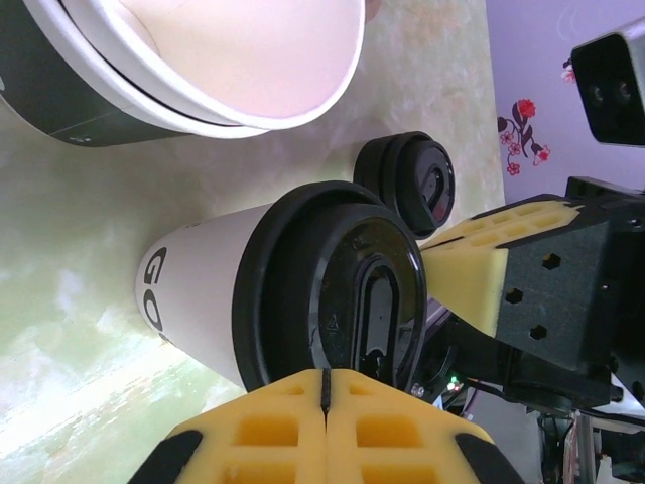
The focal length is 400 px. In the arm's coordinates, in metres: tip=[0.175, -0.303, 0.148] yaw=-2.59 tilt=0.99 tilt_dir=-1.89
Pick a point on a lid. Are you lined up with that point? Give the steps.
Lid: at (330, 294)
Going straight down, the gripper lands at: (278, 354)
Gap right in the picture ≈ 0.013 m
Gap up in the picture ≈ 0.015 m
Picture right, in the arm's axes = (cos(yaw), sin(yaw)) = (cos(-2.59), sin(-2.59)) = (-0.852, -0.524)
Picture up, in the arm's axes = (-sin(yaw), cos(yaw)) = (0.524, -0.852)
Move = gap right × picture right + gap up × picture up = 0.013 × (-0.852, -0.524) + 0.015 × (0.524, -0.852) = (-0.003, -0.020) m
Goal = tip + move = (0.175, -0.303) + (-0.003, -0.020) = (0.172, -0.323) m
Length of the move = √((-0.003)² + (-0.020)²) = 0.02022 m
Lined up (within 0.02 m)? 0.02022 ≥ 0.02, so no
